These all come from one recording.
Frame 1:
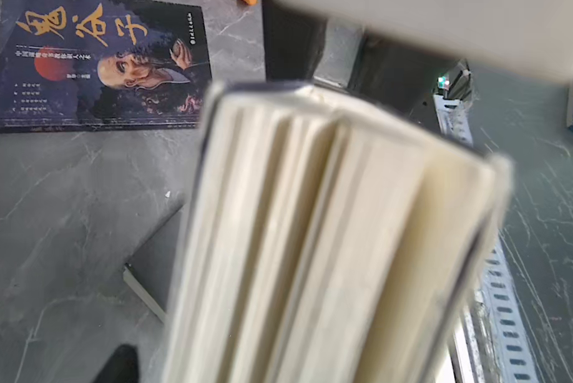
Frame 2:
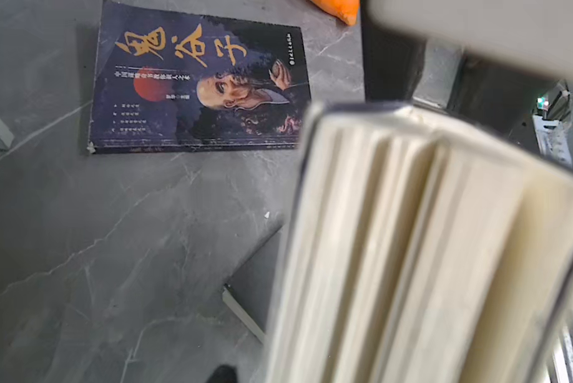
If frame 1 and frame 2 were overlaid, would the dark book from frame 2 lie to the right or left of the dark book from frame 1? Right
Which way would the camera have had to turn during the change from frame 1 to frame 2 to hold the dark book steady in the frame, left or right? Right
